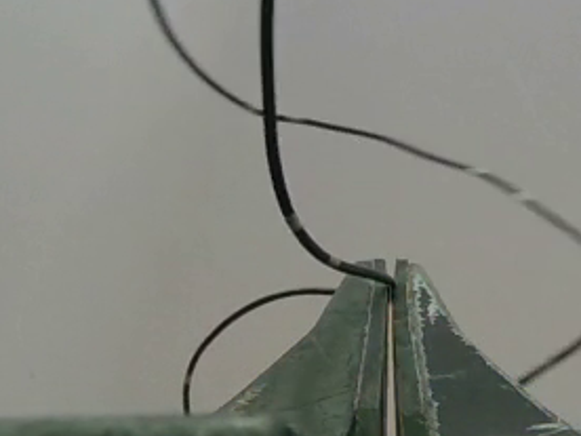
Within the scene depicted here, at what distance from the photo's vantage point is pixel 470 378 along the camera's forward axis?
0.295 ft

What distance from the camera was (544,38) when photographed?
0.59 metres

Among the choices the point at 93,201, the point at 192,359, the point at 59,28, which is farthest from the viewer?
the point at 192,359

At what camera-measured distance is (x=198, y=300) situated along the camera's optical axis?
24.26 inches

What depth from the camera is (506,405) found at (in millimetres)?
82

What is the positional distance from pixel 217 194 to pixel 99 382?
0.16 metres

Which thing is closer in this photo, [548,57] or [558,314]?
[548,57]

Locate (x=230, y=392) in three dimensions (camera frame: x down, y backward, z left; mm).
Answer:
(131, -641, 44)

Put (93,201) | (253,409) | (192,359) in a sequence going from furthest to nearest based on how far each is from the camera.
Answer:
(192,359) > (93,201) > (253,409)

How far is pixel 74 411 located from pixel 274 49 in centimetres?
29.8

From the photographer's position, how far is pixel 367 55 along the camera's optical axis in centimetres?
58.1

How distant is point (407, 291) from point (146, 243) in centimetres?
48.9

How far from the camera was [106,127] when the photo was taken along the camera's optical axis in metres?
0.57

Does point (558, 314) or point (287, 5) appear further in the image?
point (558, 314)

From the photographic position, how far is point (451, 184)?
24.32 inches

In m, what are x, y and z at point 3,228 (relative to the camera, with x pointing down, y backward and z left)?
(0.006, -0.583, 0.191)

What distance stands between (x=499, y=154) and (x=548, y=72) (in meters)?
0.07

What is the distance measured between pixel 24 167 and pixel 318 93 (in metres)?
0.20

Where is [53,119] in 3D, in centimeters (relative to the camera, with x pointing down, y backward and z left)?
(-6.6, -56.6, 15.4)

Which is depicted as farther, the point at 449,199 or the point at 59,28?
the point at 449,199

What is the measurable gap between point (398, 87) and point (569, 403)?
315 millimetres

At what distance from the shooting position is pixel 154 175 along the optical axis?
586 millimetres

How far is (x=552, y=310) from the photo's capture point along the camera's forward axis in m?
0.66
